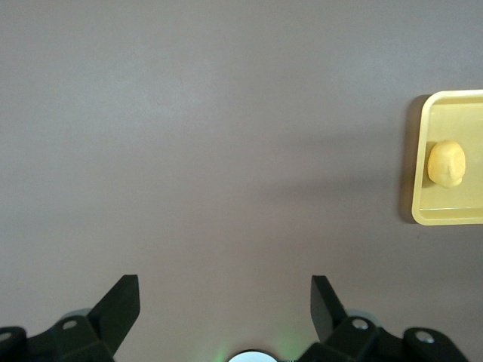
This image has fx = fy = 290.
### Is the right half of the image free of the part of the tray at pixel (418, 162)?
no

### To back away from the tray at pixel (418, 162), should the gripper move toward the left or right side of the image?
left

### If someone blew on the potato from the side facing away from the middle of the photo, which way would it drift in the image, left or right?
left

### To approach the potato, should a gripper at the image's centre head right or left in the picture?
right

